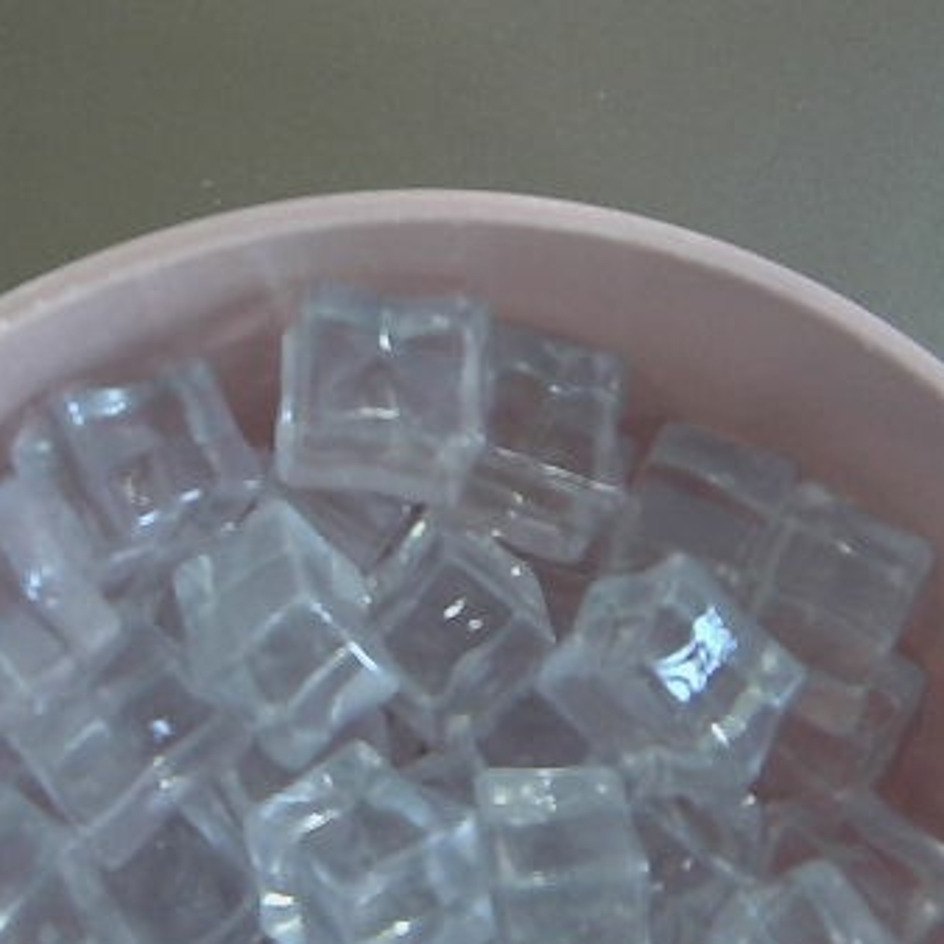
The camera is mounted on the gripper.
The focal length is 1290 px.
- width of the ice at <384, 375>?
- Close to 2.7 centimeters.
